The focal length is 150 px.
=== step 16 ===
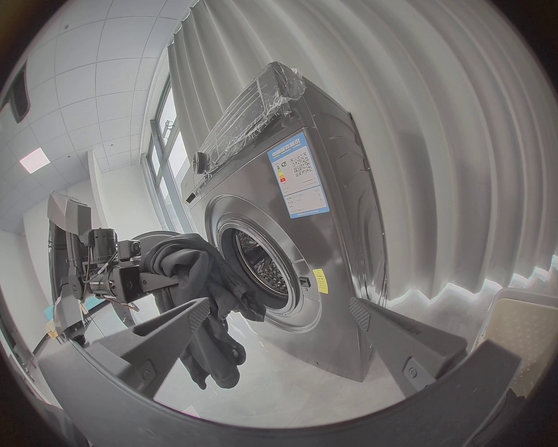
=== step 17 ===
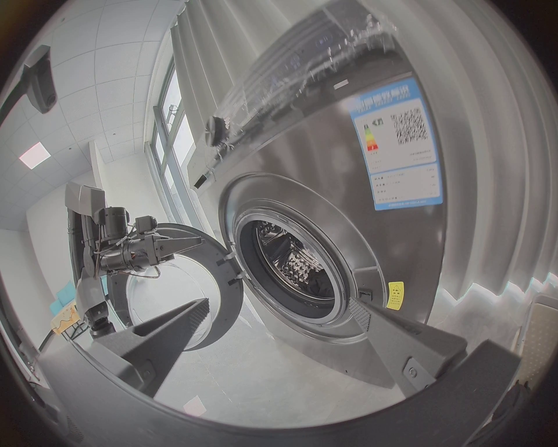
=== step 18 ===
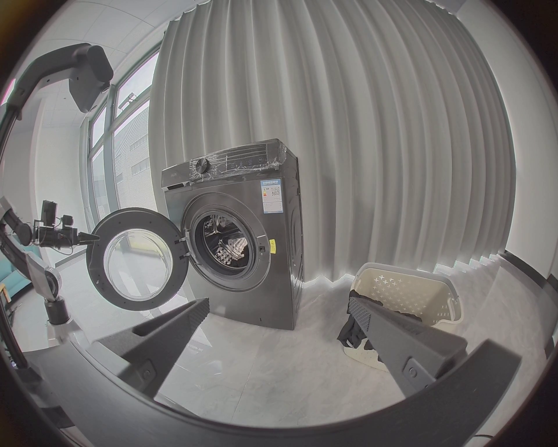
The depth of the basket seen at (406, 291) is 47.6 centimetres.
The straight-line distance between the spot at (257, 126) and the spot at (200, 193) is 62.3 centimetres.
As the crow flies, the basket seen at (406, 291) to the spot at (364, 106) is 96.7 centimetres.
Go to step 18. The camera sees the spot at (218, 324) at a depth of 71.1 centimetres.
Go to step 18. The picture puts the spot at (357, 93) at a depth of 64.6 centimetres.
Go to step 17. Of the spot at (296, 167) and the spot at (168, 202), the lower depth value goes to the spot at (296, 167).
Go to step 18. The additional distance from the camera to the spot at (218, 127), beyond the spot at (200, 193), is 34.1 centimetres.
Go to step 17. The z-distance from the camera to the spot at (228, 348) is 62.3 centimetres.
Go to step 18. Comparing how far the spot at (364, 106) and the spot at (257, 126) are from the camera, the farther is the spot at (257, 126).
